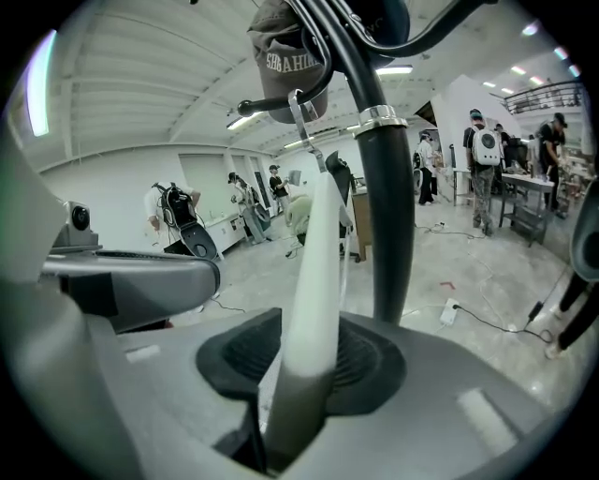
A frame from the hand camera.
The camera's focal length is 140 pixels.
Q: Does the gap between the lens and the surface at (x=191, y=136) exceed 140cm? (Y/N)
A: Y
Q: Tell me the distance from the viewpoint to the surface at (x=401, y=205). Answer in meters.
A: about 0.117m
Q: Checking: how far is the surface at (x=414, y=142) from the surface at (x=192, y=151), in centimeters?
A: about 644.8cm
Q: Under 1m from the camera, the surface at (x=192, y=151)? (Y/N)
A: N
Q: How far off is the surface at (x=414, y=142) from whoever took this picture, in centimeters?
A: about 336.3cm
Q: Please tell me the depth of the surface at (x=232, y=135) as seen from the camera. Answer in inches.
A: about 122.3in
